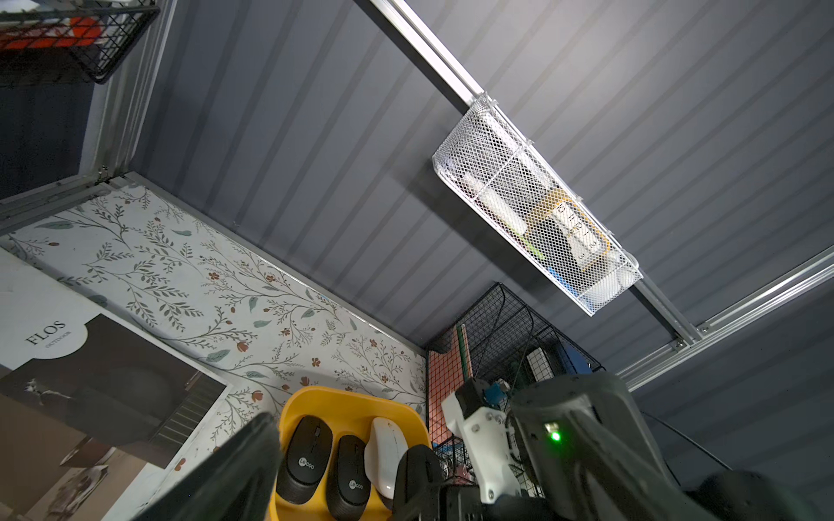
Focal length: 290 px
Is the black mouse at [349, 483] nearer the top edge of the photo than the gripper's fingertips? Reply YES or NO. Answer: NO.
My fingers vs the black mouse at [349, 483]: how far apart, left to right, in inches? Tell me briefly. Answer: About 3.4 inches to the left, I think.
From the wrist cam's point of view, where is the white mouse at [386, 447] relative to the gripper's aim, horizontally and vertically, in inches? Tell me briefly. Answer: 1.7 inches to the left and 12.8 inches down, then it's aligned.
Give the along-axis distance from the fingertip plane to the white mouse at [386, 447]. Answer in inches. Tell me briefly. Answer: Close to 7.8 inches.
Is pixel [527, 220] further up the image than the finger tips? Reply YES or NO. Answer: YES.
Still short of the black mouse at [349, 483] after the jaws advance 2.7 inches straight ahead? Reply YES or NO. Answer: YES
